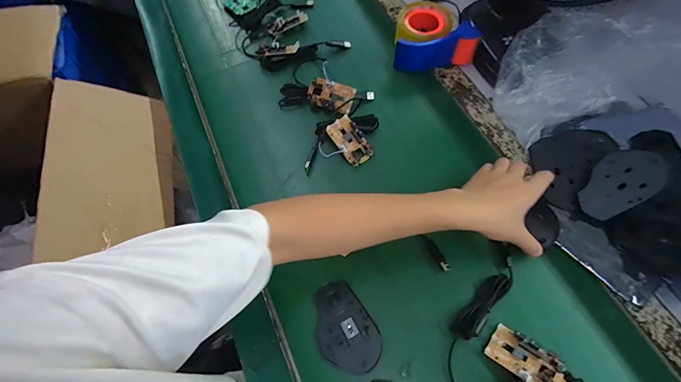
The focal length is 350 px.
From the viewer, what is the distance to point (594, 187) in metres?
0.48

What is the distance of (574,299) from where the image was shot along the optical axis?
1.485ft

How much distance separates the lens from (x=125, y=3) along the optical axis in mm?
969

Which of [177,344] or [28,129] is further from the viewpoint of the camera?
[28,129]

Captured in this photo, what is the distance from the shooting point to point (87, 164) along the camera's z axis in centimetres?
58.9

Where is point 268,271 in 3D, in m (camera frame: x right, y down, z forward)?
(-0.071, 0.080, 0.345)

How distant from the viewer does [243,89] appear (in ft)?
2.14

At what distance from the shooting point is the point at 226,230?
31.6 centimetres

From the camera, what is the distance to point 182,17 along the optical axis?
0.74 m

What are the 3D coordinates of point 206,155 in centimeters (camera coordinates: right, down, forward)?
(-22.7, -6.0, 59.1)

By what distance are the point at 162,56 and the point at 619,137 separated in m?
0.79

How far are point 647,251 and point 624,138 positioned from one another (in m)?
0.17

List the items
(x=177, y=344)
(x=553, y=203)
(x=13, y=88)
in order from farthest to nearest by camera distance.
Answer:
(x=13, y=88), (x=553, y=203), (x=177, y=344)

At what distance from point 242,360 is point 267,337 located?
0.04 meters

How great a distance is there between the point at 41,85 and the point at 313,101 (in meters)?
0.46

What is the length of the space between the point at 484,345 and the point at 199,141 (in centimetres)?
53.3

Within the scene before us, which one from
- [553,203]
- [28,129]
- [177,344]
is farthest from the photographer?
[28,129]

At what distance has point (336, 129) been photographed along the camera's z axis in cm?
56.2

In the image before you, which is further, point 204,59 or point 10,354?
point 204,59

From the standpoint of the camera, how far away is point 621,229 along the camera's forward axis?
47.6 centimetres

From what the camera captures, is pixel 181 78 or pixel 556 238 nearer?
pixel 556 238

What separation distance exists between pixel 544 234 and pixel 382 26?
0.50 metres

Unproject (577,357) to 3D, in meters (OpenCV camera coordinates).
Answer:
(0.293, 0.207, 0.432)
